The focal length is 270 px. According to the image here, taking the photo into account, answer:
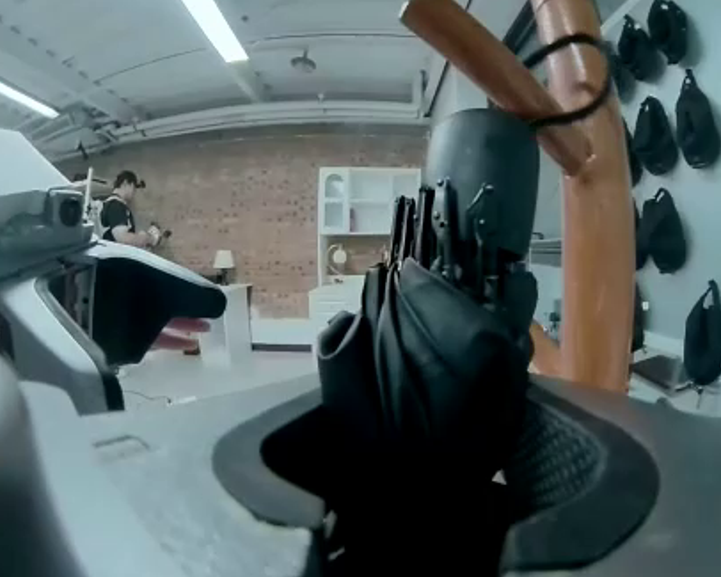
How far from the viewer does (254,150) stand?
2856 millimetres

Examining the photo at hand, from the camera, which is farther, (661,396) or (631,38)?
(661,396)

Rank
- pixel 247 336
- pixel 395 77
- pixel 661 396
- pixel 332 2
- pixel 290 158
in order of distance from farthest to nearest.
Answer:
pixel 247 336, pixel 290 158, pixel 395 77, pixel 332 2, pixel 661 396

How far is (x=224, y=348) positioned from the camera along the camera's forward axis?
9.195 feet

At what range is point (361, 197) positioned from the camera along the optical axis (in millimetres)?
2571

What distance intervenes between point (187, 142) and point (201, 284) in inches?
150.94

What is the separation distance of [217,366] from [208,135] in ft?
8.529

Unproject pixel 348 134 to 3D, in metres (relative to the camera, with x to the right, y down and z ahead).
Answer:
(-0.195, -1.707, 2.733)

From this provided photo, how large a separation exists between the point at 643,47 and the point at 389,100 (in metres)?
2.803

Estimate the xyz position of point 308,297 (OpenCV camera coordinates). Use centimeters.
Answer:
(-57.9, 10.2, 306.3)

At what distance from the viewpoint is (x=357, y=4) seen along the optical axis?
1.330 meters

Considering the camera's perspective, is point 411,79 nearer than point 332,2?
No

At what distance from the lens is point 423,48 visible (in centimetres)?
173.9

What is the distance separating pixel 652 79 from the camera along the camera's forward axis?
0.358m

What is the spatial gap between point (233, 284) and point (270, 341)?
763 millimetres

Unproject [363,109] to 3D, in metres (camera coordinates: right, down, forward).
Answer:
(-0.050, -1.788, 2.362)

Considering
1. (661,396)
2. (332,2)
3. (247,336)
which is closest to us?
(661,396)

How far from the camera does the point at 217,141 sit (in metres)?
2.874

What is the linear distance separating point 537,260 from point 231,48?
2472mm

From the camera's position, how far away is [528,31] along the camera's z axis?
99.6 cm

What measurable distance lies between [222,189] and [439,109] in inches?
100.76

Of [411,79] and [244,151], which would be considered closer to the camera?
[411,79]

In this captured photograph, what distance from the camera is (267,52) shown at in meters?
1.905
